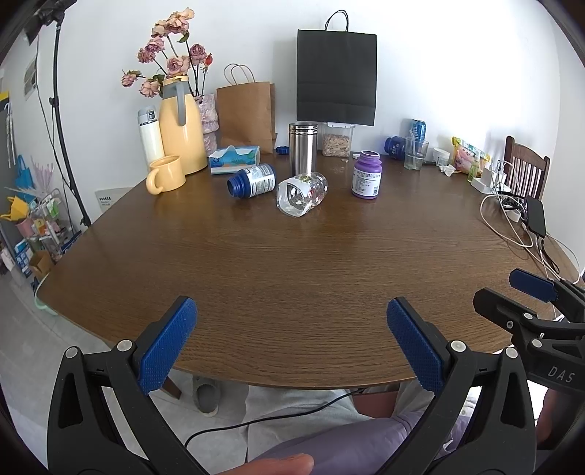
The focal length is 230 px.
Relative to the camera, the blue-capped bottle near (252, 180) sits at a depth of 45.6 cm.
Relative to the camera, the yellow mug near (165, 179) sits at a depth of 52.6 cm.
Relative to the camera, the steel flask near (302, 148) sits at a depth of 46.3 cm.
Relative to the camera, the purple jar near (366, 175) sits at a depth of 45.2 cm.
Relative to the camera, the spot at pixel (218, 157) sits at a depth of 56.8 cm.
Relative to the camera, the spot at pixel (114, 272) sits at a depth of 29.6 cm.
